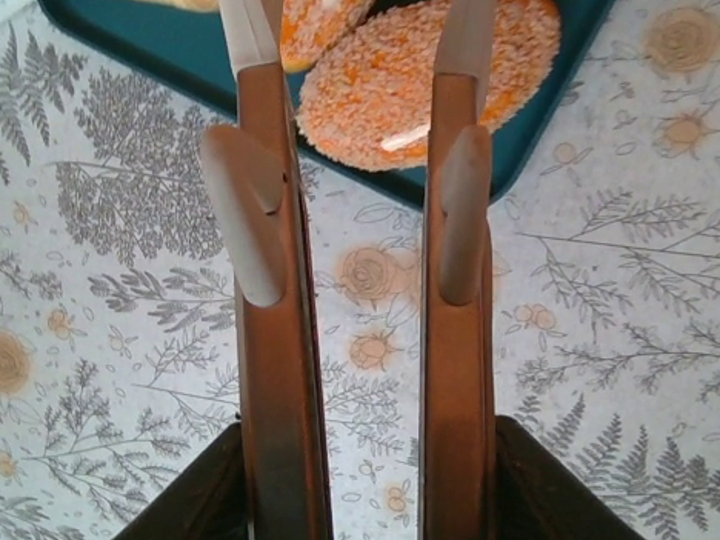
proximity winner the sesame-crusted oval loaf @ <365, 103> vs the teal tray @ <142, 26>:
The sesame-crusted oval loaf
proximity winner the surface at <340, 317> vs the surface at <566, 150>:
The surface at <566, 150>
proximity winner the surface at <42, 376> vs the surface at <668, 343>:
The surface at <668, 343>
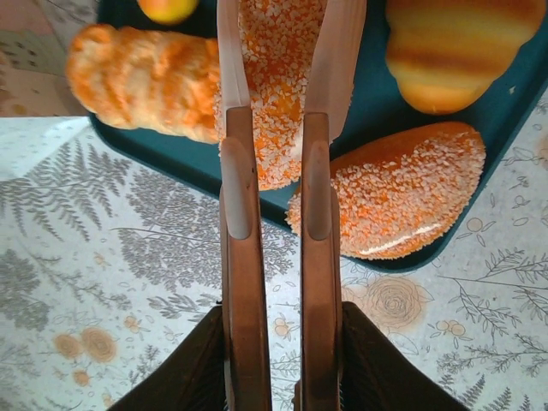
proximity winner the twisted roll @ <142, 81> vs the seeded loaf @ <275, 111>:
The seeded loaf
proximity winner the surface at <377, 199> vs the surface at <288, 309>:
The surface at <377, 199>
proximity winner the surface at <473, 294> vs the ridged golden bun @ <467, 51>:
The ridged golden bun @ <467, 51>
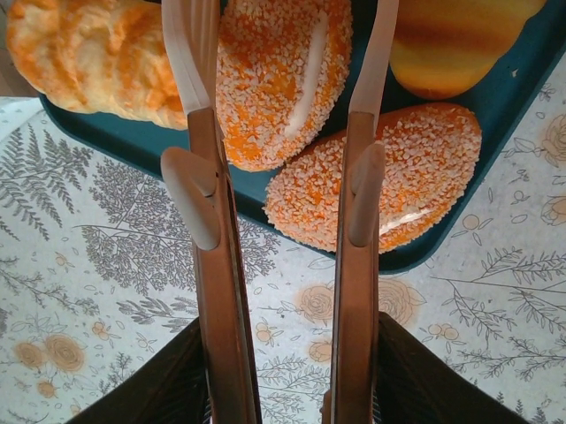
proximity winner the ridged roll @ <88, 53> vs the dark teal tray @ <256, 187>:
The ridged roll
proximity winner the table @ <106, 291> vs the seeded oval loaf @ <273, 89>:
The seeded oval loaf
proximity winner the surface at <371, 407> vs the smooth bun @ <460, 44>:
The surface at <371, 407>
